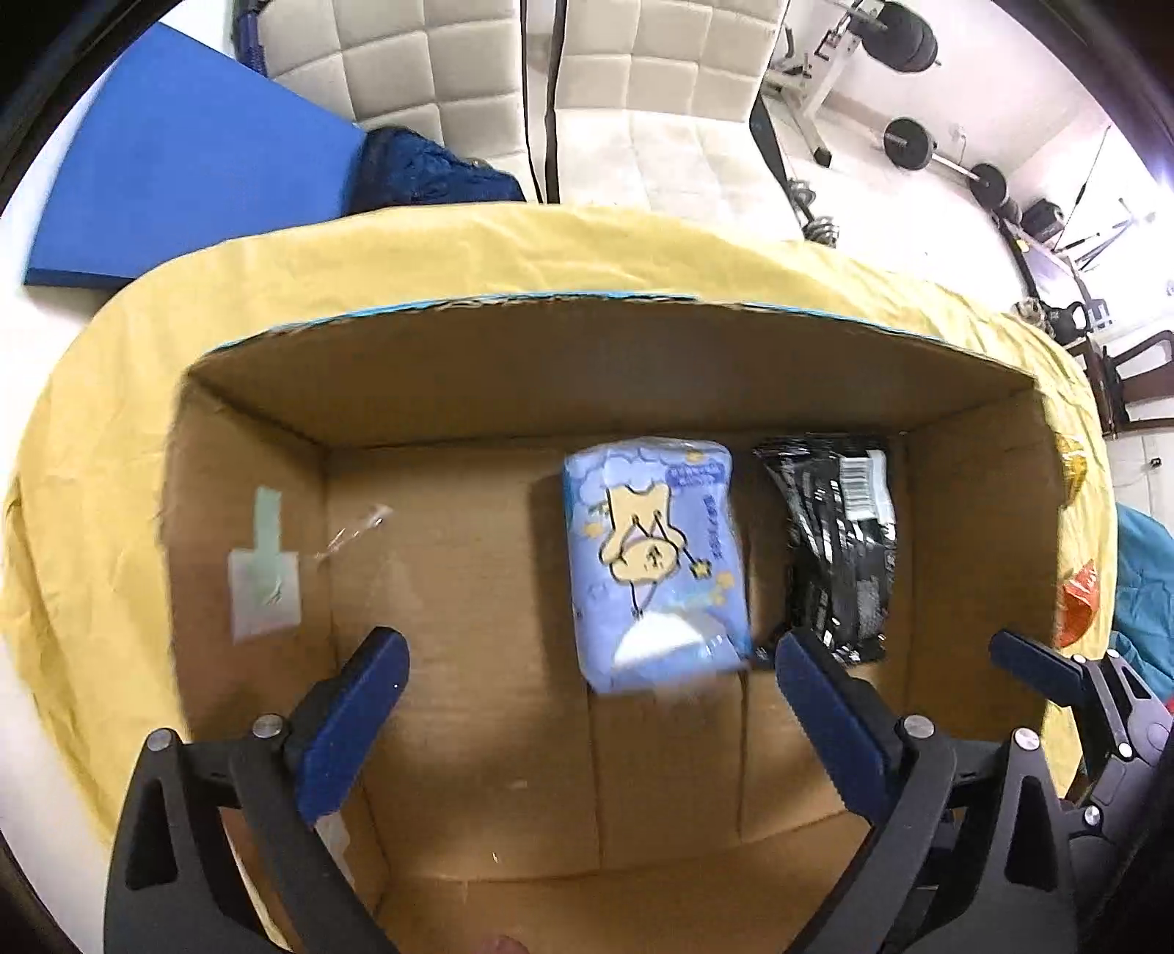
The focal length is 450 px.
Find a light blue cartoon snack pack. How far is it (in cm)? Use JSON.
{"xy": [658, 591], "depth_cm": 17.8}
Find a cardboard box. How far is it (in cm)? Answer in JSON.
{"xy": [536, 809], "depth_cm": 19.0}
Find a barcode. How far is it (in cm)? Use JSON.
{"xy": [853, 468], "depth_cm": 20.3}
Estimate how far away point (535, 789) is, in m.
0.192
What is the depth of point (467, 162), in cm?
53.5
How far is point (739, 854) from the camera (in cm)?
18.9
